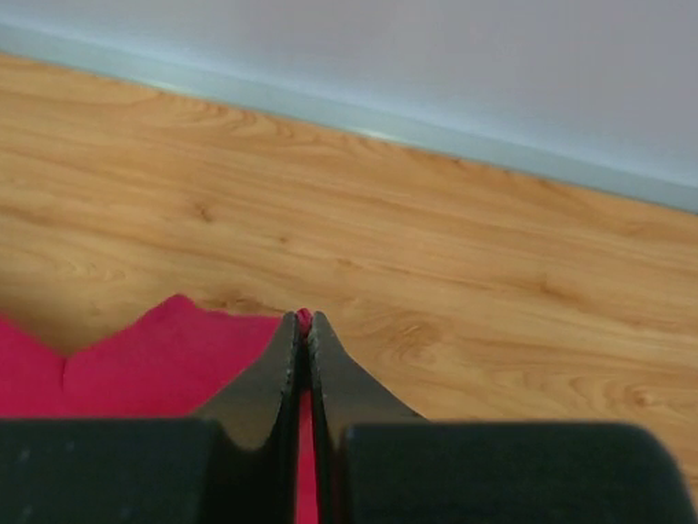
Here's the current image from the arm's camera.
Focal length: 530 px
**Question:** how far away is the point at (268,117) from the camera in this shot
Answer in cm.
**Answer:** 38.5 cm.

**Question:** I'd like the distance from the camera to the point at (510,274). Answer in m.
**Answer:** 0.381 m.

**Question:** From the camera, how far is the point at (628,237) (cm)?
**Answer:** 41.1 cm.

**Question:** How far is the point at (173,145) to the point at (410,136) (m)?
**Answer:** 0.175 m.

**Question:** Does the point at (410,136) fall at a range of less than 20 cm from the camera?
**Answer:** No.

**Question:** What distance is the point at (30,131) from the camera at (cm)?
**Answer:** 34.7 cm.

